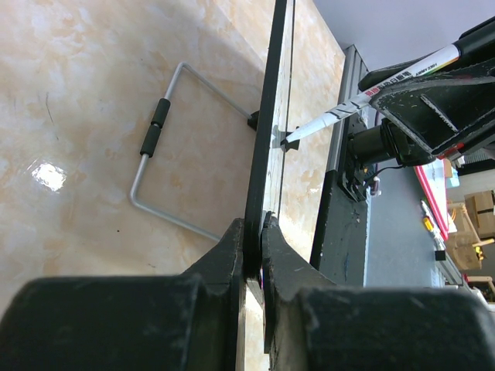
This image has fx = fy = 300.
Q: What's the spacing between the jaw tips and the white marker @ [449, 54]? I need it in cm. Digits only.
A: 17.2
